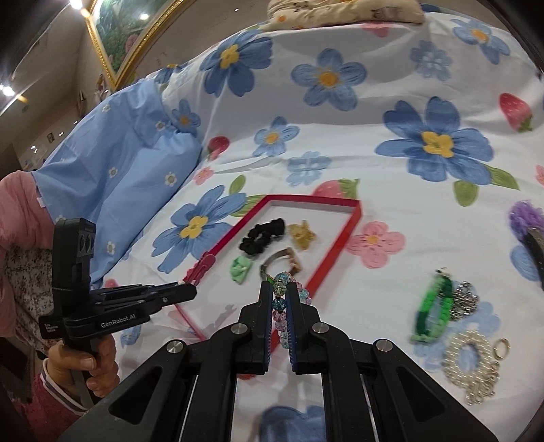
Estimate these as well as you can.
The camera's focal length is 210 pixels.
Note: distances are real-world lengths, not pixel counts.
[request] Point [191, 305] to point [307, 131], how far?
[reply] About 47.7 centimeters.
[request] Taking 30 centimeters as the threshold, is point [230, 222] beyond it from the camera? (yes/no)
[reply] Yes.
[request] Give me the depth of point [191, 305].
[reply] About 31.6 centimeters.
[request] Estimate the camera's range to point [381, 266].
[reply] About 23.5 centimeters.
